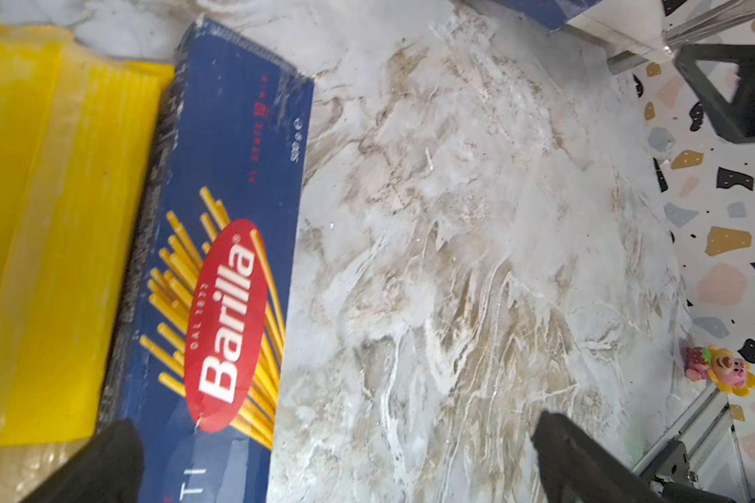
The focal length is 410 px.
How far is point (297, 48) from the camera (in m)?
0.28
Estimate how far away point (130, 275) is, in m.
0.18
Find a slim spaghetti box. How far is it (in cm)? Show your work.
Location: (192, 382)
Opposite edges: (126, 282), (288, 301)
Apparent span = √((288 − 126)² + (301 − 282)²) = 163 px
Actual span ≈ 7.2 cm
Distance = focal length × actual span / apparent span = 410 × 7.2 / 163 = 18.1 cm
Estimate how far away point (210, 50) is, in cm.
20.3
